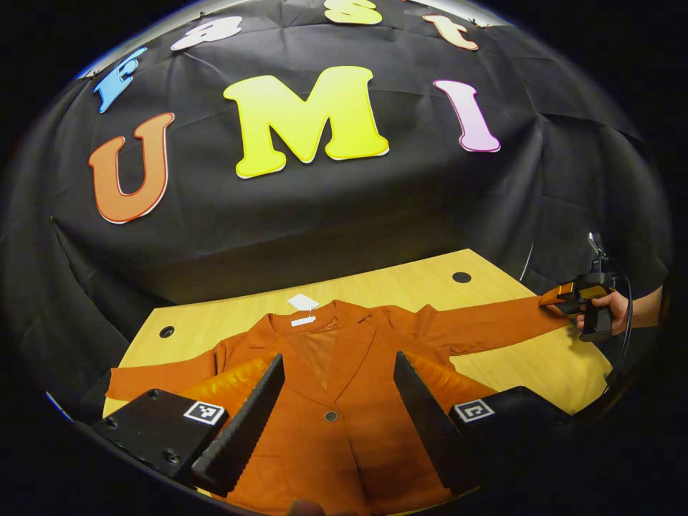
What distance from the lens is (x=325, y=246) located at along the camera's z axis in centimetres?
56.2

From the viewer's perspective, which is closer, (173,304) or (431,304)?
(431,304)

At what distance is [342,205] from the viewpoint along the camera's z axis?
0.514m

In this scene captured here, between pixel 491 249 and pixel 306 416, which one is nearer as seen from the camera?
pixel 306 416

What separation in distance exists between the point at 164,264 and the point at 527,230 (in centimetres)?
121.0

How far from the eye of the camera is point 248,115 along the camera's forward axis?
381mm

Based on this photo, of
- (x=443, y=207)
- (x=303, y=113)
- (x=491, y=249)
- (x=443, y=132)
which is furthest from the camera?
(x=491, y=249)

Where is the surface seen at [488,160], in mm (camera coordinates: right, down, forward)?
(427, -331, 523)

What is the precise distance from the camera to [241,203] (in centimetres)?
46.5

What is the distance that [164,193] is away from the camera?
1.337ft

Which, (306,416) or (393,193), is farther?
(393,193)

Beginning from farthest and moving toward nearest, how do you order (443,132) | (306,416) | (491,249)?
1. (491,249)
2. (443,132)
3. (306,416)

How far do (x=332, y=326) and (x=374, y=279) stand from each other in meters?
0.211

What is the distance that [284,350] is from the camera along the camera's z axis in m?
0.389

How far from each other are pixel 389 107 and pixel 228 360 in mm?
716

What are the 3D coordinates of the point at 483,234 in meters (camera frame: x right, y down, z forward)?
(0.454, -0.088, 0.646)

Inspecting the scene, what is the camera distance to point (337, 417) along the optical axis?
251 millimetres

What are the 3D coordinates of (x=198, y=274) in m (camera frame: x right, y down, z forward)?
(-0.390, 0.049, 0.527)

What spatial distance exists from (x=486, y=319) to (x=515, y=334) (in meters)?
0.079

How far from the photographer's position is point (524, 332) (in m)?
0.335

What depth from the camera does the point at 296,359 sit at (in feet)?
1.187

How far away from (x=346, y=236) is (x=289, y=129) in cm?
31.8

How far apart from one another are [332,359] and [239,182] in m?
0.451
